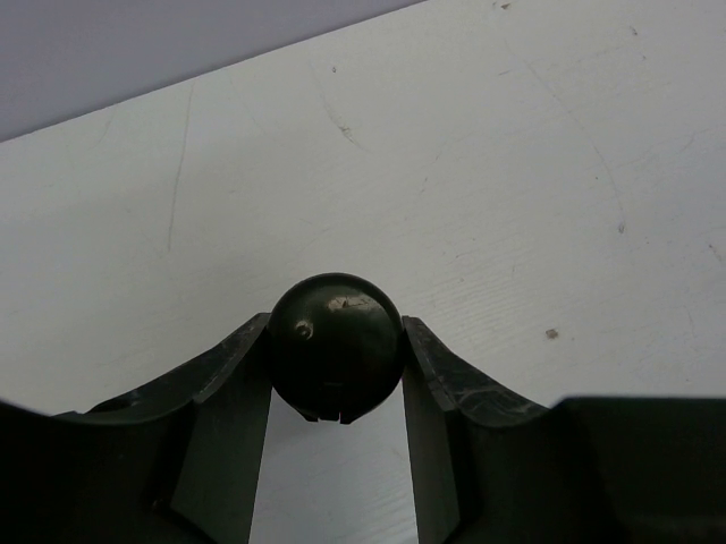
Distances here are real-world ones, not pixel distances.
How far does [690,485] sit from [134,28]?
0.949 feet

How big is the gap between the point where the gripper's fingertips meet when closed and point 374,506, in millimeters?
118

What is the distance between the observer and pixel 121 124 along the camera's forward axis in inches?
10.28

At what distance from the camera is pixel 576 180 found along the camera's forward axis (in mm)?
252

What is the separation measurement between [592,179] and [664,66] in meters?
0.09

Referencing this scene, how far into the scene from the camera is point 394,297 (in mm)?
238

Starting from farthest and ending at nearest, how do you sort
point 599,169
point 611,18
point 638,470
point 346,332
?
1. point 611,18
2. point 599,169
3. point 346,332
4. point 638,470

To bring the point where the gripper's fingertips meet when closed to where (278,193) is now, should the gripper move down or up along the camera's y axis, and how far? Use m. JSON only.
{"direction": "up", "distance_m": 0.064}

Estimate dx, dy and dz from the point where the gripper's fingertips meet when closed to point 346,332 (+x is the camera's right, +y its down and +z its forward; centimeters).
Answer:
(0.3, -0.1, -2.7)

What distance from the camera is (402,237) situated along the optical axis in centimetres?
24.5

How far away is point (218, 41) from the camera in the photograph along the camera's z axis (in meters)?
0.26

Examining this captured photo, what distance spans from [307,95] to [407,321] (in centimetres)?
18.2

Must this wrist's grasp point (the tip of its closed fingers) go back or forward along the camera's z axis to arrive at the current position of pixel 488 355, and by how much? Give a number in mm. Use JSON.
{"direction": "forward", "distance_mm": 82}

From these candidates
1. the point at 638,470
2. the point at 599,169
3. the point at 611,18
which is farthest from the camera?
the point at 611,18

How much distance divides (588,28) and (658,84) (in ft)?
0.18

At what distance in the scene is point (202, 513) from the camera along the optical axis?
0.267 feet

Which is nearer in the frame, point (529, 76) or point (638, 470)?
point (638, 470)

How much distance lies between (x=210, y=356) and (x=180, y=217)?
16.5 centimetres

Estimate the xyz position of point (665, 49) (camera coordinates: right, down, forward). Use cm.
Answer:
(19.0, -13.9, 27.0)

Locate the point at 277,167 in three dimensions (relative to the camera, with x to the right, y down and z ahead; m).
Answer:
(-0.044, -0.063, 0.255)

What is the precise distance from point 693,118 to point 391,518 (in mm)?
282

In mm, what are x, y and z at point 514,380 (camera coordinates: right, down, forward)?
(82, 54, 229)

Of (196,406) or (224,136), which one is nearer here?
(196,406)

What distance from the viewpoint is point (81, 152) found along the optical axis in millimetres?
258

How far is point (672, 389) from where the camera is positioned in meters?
0.23

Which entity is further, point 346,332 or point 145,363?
point 145,363

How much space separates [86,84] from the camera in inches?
10.16
